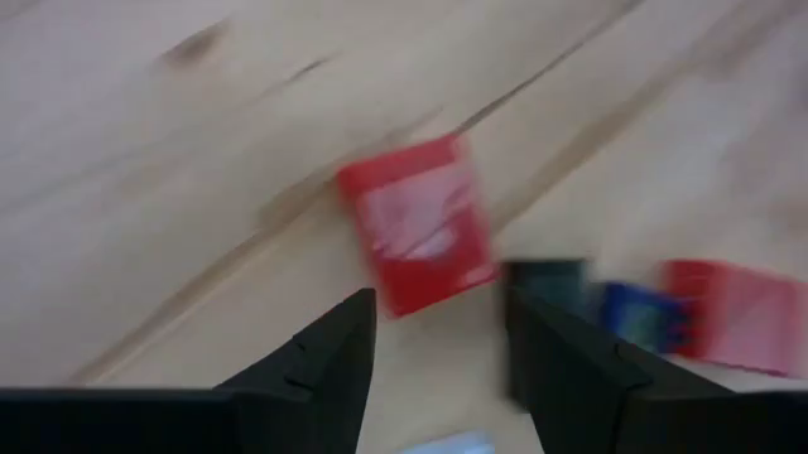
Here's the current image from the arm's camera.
[request] Estimate the distance between the fingertips and the red plug block seen at column 408, row 188. Answer in centimeters.
[reply] 5.0
